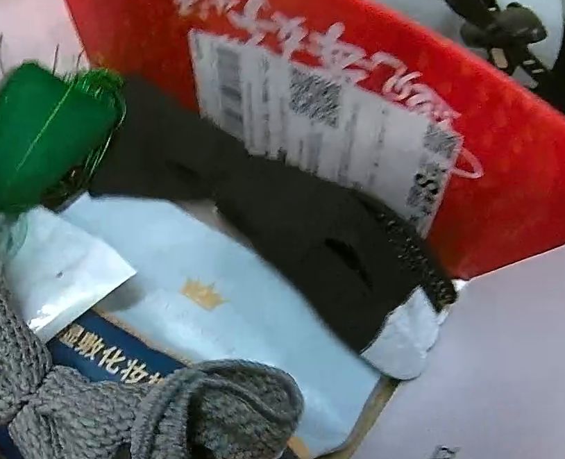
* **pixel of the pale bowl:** No pale bowl in view
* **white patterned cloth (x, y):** Not in this picture
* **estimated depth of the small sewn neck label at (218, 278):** Not in the image
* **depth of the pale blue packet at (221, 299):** 0.218 m
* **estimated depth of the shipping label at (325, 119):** 0.225 m
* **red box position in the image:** (534, 160)
